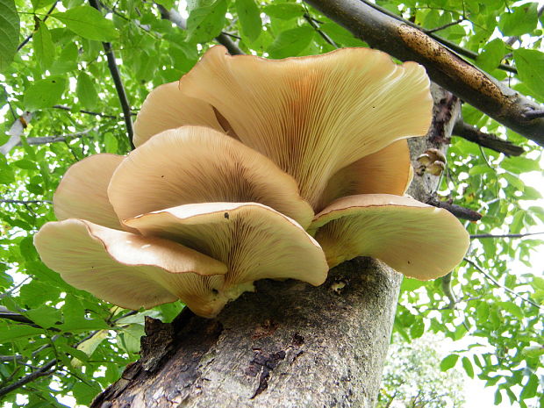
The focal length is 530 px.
> What size is the mushroom cap seen at [315, 107] along its longest edge, in m?
0.134m.
> Estimate the camera's range to the oyster mushroom cluster. I need it in m.
0.273m.
